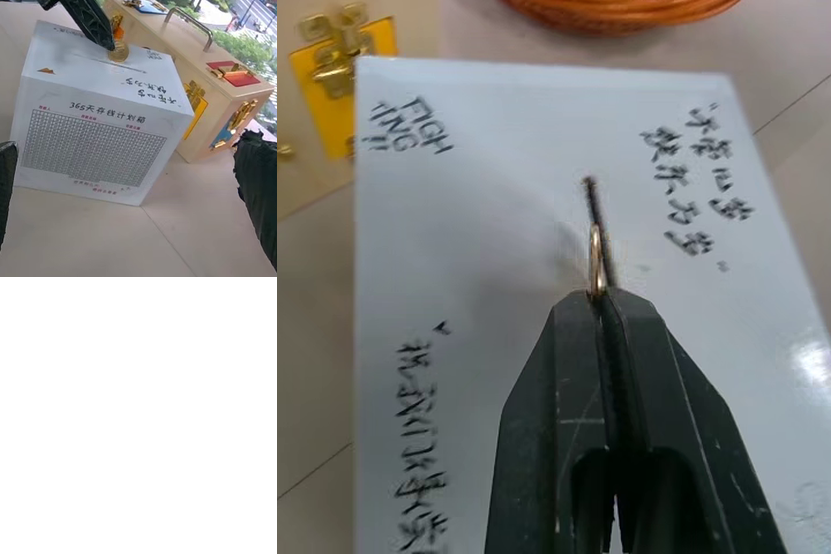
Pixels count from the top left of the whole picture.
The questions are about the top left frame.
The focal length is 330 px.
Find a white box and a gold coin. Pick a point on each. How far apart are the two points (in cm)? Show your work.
White box: pixel (94, 143), depth ≈ 31.2 cm
Gold coin: pixel (118, 54), depth ≈ 33.4 cm
Difference across the image ≈ 9.2 cm
Depth difference = 33.4 - 31.2 = 2.2 cm
Straight-line distance = √(difference across the image² + depth difference²) = √(9.2² + 2.2²) = 9.5 cm
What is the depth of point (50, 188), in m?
0.353
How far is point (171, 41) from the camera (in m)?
0.449
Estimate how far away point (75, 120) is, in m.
0.295
